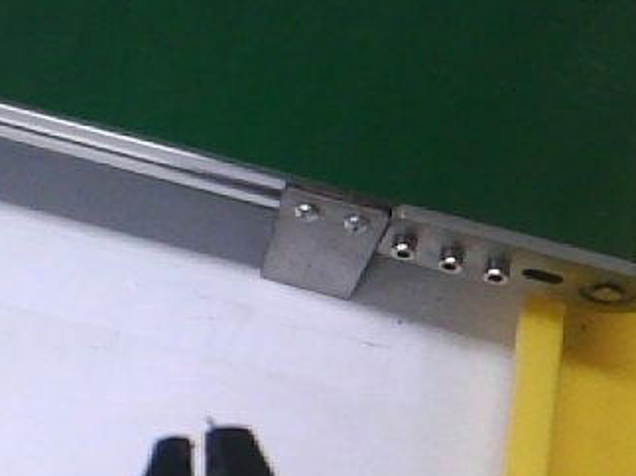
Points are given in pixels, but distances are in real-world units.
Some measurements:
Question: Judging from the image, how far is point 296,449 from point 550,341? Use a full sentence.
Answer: The real-world distance between point 296,449 and point 550,341 is approximately 0.091 m.

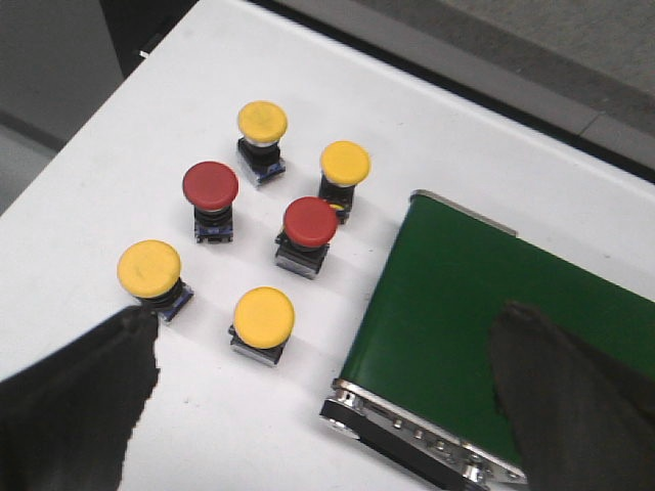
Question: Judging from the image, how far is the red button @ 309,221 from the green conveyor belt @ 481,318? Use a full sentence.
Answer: The real-world distance between the red button @ 309,221 and the green conveyor belt @ 481,318 is approximately 0.135 m.

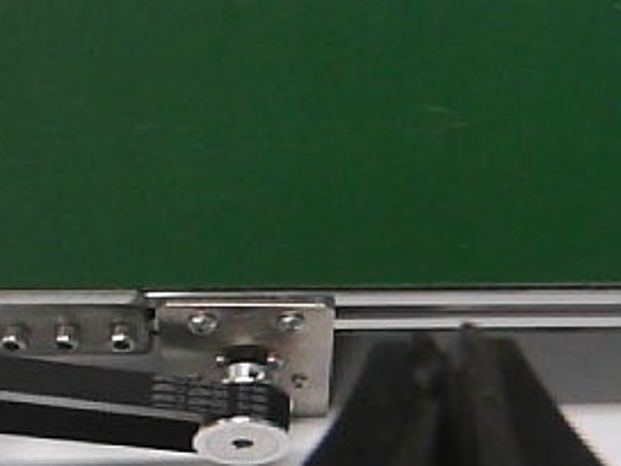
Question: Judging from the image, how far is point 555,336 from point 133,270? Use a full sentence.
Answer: The real-world distance between point 555,336 and point 133,270 is approximately 0.152 m.

